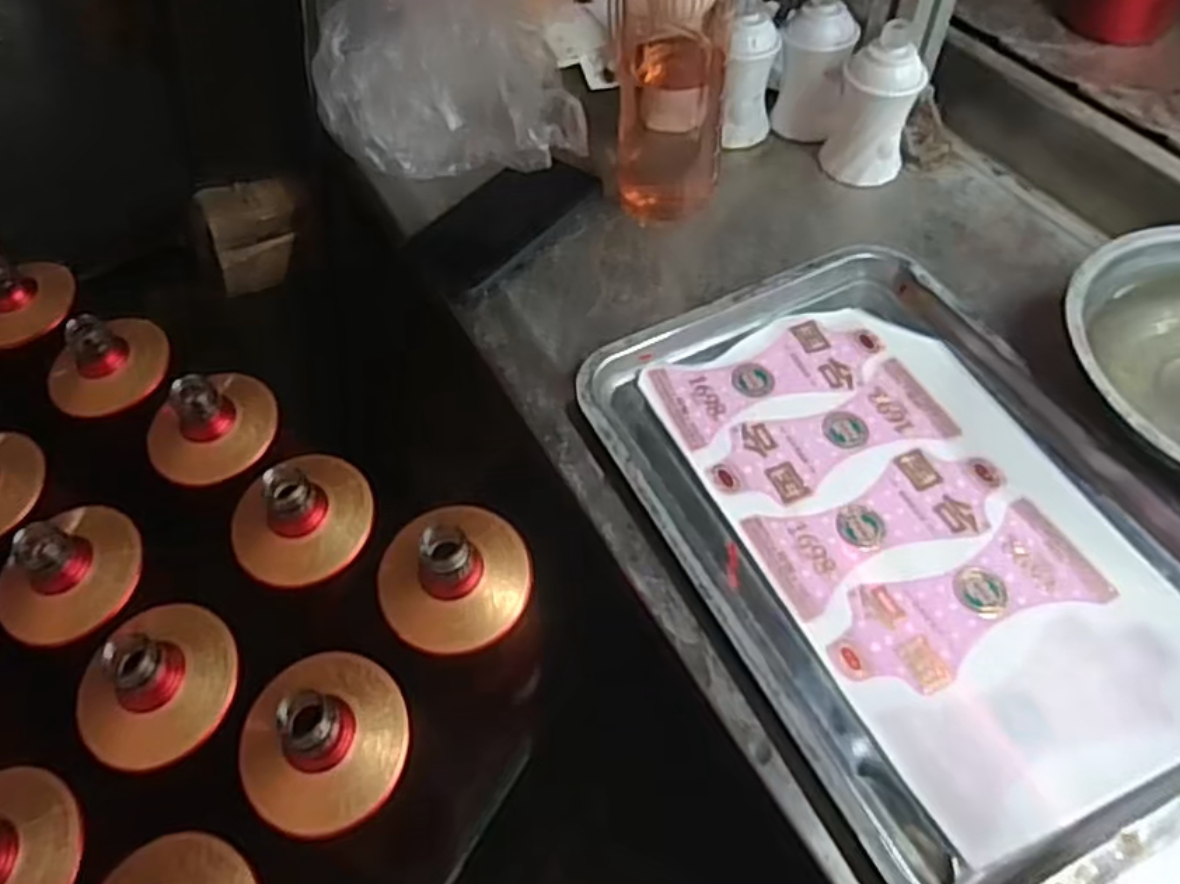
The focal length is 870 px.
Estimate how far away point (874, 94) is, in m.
0.61
